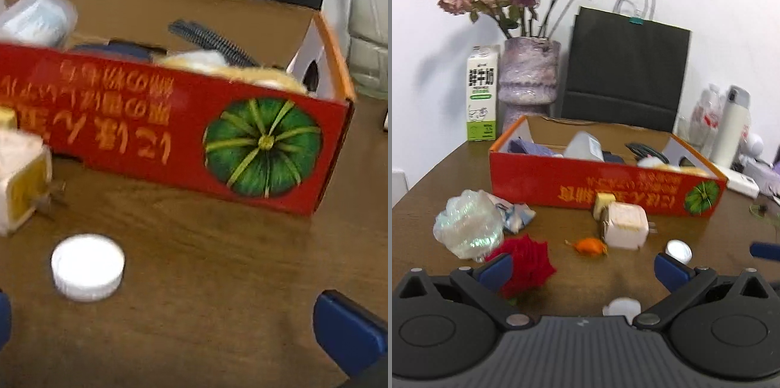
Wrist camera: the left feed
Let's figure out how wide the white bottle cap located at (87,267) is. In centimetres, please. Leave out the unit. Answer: 3.1
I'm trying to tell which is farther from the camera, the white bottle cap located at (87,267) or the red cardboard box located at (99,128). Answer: red cardboard box
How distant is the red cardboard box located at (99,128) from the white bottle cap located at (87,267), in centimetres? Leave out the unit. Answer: 8.7
